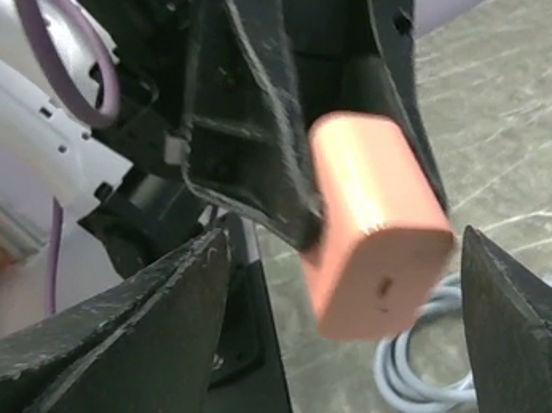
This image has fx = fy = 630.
1. How long is a straight line from the fingertips to the salmon-pink charger plug?
roughly 0.4 inches
